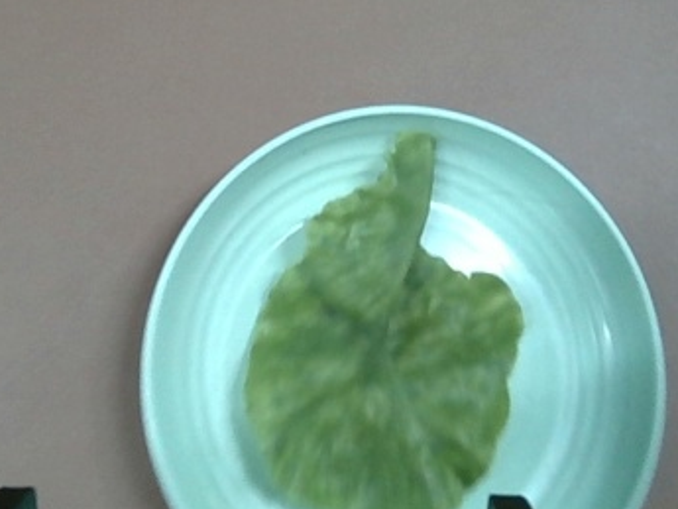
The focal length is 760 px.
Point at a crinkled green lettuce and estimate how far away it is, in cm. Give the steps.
Position in the image: (380, 360)
Endpoints: (263, 306), (515, 347)
Span in the image = sqrt((515 - 263)^2 + (347 - 306)^2) = 255 px
Physical span: about 10.0 cm
Distance = focal length * physical span / span in the image = 760 * 10.0 / 255 = 29.8 cm
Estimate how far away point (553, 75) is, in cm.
33.6
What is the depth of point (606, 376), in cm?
30.3
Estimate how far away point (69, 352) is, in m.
0.281
